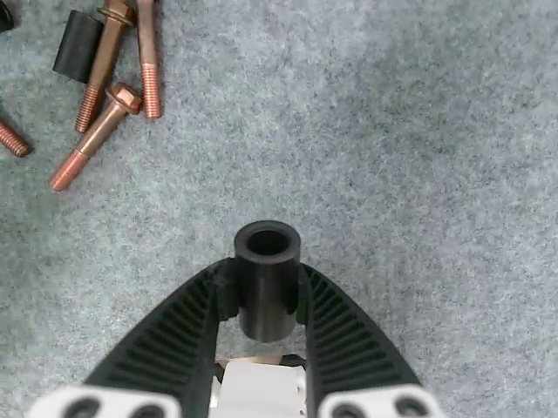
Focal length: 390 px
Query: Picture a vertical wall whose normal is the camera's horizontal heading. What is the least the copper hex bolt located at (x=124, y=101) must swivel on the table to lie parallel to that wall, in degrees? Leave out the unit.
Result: 43
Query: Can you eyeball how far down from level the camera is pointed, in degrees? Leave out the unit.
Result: 82
